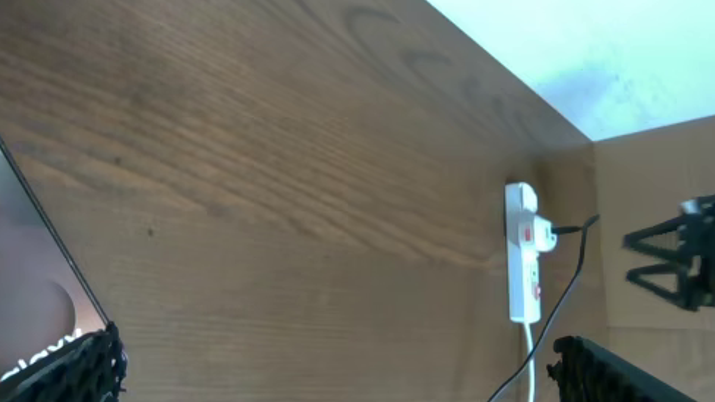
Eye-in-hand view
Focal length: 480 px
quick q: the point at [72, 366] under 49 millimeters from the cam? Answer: Nope
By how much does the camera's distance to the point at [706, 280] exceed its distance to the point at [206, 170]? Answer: About 189 millimeters
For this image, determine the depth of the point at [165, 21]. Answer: About 361 millimeters
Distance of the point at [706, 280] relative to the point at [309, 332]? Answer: About 473 millimeters
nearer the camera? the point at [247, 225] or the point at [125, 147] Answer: The point at [125, 147]
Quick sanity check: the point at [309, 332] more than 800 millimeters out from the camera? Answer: Nope
